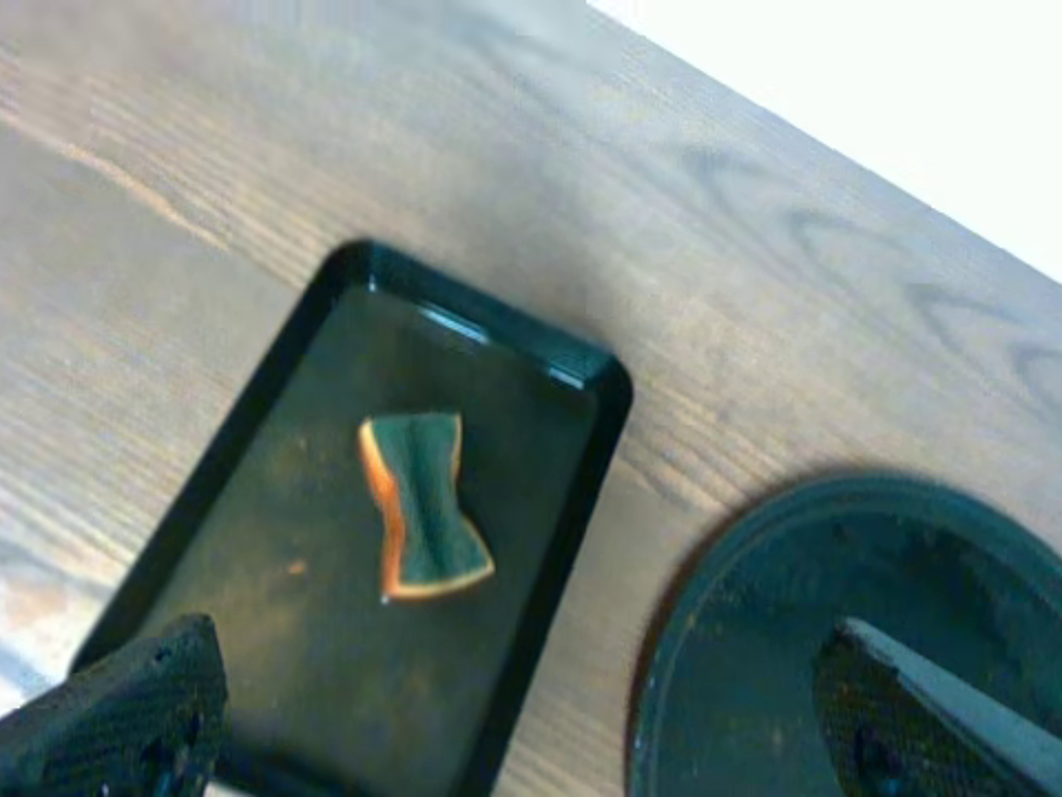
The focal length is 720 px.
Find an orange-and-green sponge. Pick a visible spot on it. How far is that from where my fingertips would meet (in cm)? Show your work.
Where the fingertips would meet: pixel (513, 654), depth ≈ 9.5 cm
Orange-and-green sponge: pixel (421, 508), depth ≈ 36.3 cm
Ahead = object depth − fingertip depth = 36.3 − 9.5 = 26.8 cm
Right of the fingertips ≈ -4.9 cm
Down from the fingertips ≈ 2.1 cm
Total distance = √(ahead² + right² + down²) = √(26.8² + (-4.9)² + 2.1²) = 27.3 cm
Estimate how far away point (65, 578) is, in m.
0.343
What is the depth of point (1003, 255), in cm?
57.9
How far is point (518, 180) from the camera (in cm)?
49.1
